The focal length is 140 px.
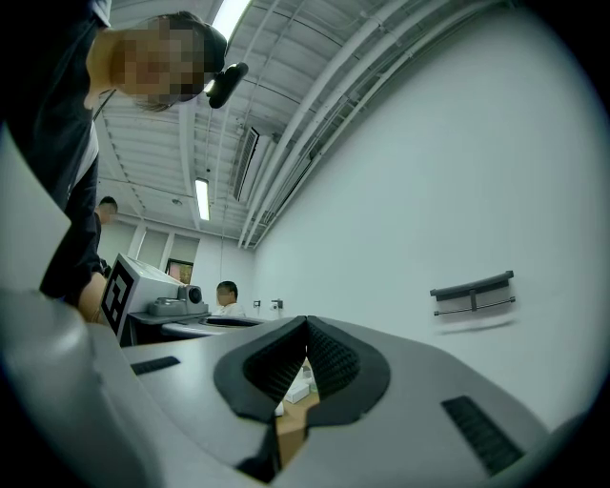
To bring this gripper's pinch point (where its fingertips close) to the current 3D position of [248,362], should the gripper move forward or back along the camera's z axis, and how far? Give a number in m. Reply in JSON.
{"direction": "back", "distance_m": 0.062}

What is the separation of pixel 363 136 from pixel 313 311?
1.499m

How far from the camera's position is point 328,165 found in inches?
53.98

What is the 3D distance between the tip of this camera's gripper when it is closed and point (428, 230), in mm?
678

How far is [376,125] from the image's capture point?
2.795ft

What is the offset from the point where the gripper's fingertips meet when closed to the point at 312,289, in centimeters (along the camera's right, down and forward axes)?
(6.0, 33.4, 109.3)

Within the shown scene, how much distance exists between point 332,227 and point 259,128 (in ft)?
4.628

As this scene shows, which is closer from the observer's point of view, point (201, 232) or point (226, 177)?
point (226, 177)

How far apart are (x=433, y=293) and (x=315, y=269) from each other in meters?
0.920

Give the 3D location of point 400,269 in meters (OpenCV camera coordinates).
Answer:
(0.441, 0.116, 0.591)

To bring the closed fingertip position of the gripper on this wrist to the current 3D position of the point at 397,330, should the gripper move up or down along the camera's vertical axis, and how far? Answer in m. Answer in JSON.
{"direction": "down", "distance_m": 0.336}

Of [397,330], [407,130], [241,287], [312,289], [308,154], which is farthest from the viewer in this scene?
[241,287]

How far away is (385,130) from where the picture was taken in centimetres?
76.6

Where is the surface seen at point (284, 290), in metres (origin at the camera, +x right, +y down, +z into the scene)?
(-0.265, 0.566, 1.707)

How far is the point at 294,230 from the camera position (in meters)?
1.794

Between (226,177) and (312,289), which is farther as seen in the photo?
(226,177)

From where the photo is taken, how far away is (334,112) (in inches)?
41.83

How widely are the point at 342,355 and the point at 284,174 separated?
186.4 cm

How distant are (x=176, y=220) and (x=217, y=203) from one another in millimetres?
1607

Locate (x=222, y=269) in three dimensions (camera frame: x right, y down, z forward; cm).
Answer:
(-216.7, 64.8, 338.7)

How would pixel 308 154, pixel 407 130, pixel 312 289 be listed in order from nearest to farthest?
pixel 407 130, pixel 312 289, pixel 308 154

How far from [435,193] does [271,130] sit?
177.3cm

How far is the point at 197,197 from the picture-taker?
199.4 cm

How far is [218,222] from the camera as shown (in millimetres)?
3275

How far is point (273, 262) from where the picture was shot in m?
2.295

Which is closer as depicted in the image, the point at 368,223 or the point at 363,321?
the point at 363,321

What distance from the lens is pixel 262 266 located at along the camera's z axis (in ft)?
9.330
